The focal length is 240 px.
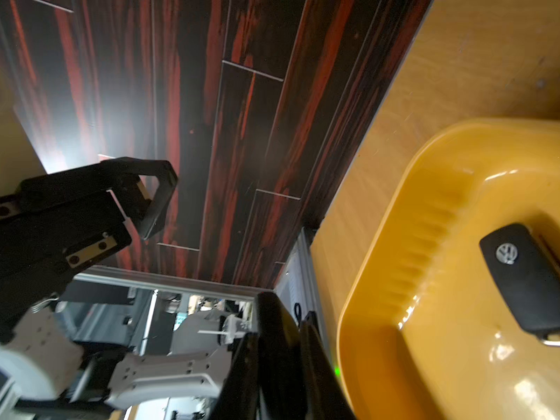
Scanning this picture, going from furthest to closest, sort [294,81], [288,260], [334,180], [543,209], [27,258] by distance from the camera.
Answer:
[288,260] > [334,180] > [294,81] > [543,209] > [27,258]

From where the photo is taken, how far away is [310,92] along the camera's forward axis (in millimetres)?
441

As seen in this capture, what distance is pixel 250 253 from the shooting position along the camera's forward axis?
696 millimetres

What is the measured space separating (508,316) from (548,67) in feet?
0.56

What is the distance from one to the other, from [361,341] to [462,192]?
0.572 ft

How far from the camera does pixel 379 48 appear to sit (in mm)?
402

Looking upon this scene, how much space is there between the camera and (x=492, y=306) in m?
0.18

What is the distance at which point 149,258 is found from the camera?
68.2 centimetres

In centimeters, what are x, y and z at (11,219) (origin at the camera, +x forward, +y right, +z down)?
(12.6, -15.2, 0.5)

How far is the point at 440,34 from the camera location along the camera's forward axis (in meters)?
0.28

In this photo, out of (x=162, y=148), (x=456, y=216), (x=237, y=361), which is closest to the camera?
(x=237, y=361)

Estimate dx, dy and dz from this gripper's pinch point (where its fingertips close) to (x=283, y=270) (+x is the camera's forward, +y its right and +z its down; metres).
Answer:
(0.619, 0.012, 0.119)

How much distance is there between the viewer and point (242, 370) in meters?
0.07

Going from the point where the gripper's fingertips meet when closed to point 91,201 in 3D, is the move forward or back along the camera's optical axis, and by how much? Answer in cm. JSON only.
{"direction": "forward", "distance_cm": 6.4}

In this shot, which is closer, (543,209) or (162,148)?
(543,209)

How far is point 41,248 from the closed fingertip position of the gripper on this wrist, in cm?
14.3

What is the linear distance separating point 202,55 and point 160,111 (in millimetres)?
129

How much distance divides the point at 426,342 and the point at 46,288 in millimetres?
303

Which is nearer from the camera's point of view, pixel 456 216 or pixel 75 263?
pixel 75 263

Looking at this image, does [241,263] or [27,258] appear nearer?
[27,258]

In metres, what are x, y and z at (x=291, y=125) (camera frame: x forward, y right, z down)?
(0.475, 0.023, -0.160)

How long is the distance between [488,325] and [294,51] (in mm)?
418

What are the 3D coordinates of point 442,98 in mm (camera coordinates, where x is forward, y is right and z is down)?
(261, 176, -113)

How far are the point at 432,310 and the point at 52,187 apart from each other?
31.9cm

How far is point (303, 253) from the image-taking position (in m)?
0.59

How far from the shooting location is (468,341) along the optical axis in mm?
195

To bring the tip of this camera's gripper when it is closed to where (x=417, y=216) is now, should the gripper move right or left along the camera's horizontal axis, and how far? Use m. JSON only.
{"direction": "right", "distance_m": 0.127}
